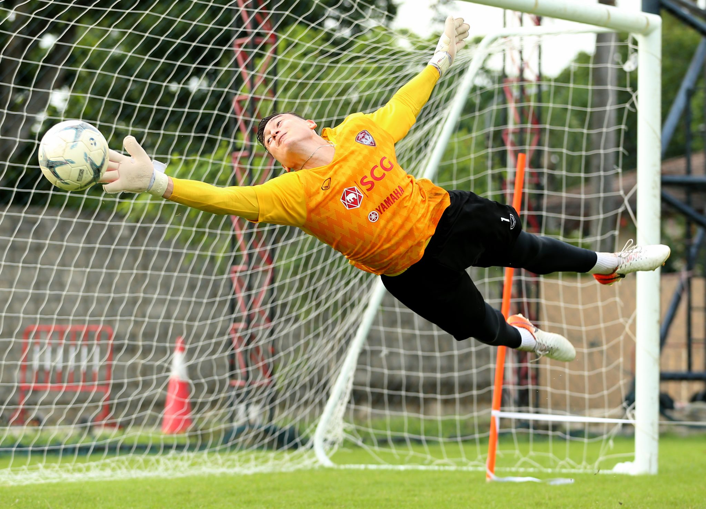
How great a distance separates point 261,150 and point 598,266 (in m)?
6.50

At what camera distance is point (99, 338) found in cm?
1933

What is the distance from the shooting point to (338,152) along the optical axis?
7.02 m

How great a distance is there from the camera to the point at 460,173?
17.7m

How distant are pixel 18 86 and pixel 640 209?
4.72 metres

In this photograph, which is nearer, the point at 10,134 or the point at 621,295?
the point at 10,134

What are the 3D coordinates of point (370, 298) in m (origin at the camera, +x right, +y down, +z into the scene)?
(0.16, 0.40, 13.64)

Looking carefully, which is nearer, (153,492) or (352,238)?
(352,238)

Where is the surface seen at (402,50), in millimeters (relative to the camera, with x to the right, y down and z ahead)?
(414, -1722, 12602)

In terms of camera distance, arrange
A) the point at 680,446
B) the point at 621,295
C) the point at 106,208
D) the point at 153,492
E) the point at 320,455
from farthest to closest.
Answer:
the point at 621,295 → the point at 106,208 → the point at 680,446 → the point at 320,455 → the point at 153,492

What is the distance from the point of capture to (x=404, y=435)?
16453 millimetres

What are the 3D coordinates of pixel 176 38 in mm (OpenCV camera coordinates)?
(-2152, -2639, 18203)

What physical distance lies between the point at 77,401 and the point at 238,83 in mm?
6221

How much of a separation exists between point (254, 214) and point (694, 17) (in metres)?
11.1

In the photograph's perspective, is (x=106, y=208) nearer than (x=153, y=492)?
No

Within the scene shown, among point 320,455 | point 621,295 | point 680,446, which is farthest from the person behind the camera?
point 621,295

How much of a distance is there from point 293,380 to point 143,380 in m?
5.29

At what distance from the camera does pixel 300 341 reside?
52.7 feet

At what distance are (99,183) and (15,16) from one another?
29.8 ft

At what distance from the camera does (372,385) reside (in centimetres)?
2284

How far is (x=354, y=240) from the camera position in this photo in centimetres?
696

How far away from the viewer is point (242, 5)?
12531mm

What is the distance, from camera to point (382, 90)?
13.8 metres
